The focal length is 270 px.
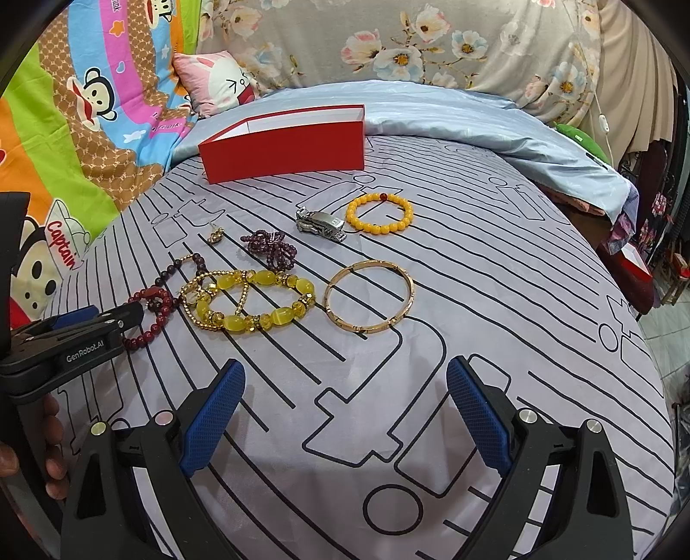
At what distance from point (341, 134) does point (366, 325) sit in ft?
0.797

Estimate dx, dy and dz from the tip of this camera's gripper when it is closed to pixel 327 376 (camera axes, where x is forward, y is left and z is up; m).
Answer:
(0.004, 0.011, -0.009)

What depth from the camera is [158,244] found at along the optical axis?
0.766 ft

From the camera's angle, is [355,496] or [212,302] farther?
[212,302]

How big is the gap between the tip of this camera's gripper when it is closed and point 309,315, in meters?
0.046

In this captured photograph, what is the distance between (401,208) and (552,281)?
153mm

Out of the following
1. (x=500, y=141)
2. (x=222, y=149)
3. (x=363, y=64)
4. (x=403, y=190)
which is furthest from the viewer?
(x=363, y=64)

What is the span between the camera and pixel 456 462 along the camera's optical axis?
0.096 m

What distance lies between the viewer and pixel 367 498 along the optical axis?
0.089 m

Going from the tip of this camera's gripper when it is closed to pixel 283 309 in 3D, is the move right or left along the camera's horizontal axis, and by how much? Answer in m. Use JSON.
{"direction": "left", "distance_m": 0.040}

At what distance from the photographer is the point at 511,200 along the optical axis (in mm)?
251

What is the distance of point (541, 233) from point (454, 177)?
0.439 feet

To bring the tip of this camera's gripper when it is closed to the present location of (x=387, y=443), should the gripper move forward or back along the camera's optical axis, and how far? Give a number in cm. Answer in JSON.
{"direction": "back", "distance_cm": 2.2}

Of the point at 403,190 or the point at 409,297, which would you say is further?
the point at 403,190

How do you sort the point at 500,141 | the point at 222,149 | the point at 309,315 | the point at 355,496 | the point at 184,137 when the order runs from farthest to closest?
1. the point at 184,137
2. the point at 500,141
3. the point at 222,149
4. the point at 309,315
5. the point at 355,496

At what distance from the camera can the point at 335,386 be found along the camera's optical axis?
0.130 meters

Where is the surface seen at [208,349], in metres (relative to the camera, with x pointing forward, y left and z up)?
(0.147, 0.086, -0.037)

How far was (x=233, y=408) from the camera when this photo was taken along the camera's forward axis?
0.098 m

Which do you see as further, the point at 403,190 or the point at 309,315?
the point at 403,190

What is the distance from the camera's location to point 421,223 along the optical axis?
0.224 metres

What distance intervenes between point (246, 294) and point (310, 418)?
0.100 m

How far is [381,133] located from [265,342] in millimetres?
443

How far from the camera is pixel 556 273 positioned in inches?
6.74

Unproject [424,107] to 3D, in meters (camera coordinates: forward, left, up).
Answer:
(0.558, -0.204, 0.475)

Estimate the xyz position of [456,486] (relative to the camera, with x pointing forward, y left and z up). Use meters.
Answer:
(0.088, -0.049, -0.088)

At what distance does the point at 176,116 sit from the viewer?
1.820 ft

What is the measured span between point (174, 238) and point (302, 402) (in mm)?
225
